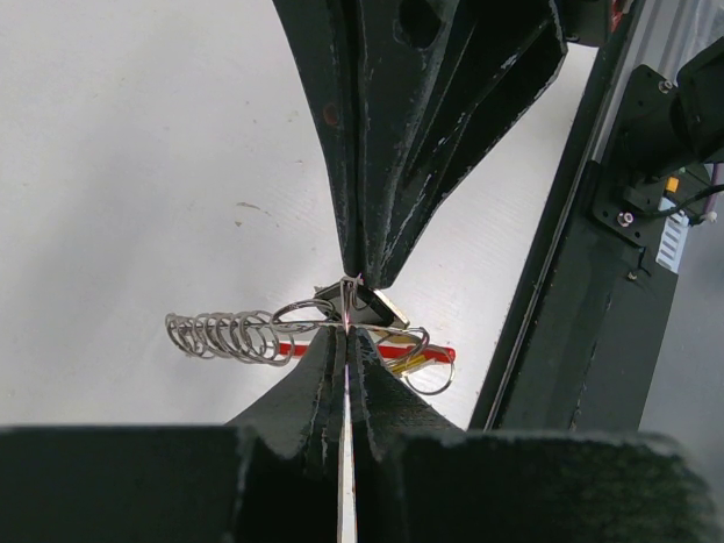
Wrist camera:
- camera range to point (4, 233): 33.2 cm.
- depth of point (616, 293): 47.9 cm.
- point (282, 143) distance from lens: 40.6 cm.
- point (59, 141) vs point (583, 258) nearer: Point (59, 141).
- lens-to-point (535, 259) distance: 46.2 cm.
